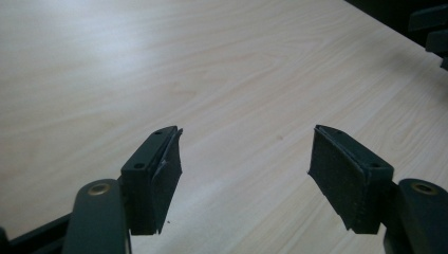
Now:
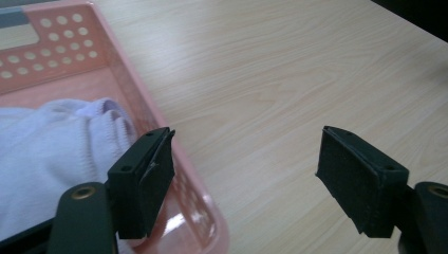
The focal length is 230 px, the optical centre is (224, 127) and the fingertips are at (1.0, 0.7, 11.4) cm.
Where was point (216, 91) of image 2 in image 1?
[117, 81]
